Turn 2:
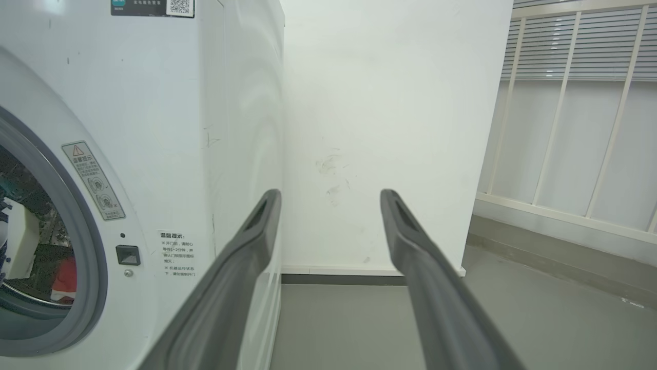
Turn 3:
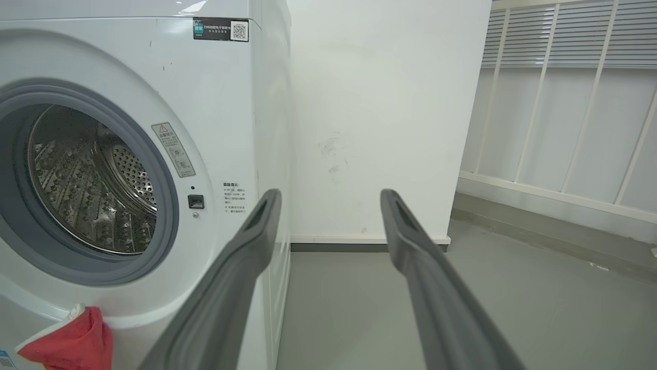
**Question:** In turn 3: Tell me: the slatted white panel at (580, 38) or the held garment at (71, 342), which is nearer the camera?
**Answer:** I'd say the held garment.

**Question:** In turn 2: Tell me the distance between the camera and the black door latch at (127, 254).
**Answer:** 10.4 inches.

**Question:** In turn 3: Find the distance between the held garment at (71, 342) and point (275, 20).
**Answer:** 24.0 inches

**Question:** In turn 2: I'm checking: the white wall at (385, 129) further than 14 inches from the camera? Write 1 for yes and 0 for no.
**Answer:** 1

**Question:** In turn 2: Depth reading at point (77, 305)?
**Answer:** It's 10.9 inches away.

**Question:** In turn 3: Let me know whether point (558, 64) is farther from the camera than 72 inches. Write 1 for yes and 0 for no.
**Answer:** 0

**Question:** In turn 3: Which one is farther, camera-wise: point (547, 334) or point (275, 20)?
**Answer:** Point (547, 334) is farther.

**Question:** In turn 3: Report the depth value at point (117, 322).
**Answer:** 17.8 inches, roughly.

